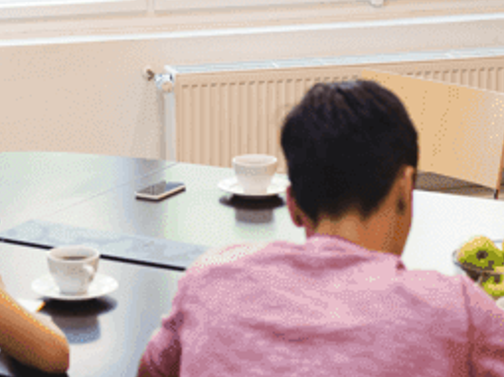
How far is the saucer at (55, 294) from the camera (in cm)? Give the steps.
Opposite edges: (30, 289), (118, 285)
True span ≈ 13.7 cm
Apparent span = √((118 − 30)² + (289 − 285)²) = 88 px
Focal length ≈ 1630 px
Depth = focal length × true span ÷ apparent span = 1630 × 13.7 ÷ 88 = 253.8 cm
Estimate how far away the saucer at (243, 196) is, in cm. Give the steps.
Opposite edges: (219, 191), (286, 188)
True span ≈ 12.6 cm
Apparent span = √((286 − 219)² + (191 − 188)²) = 67 px
Depth = focal length × true span ÷ apparent span = 1630 × 12.6 ÷ 67 = 306.5 cm
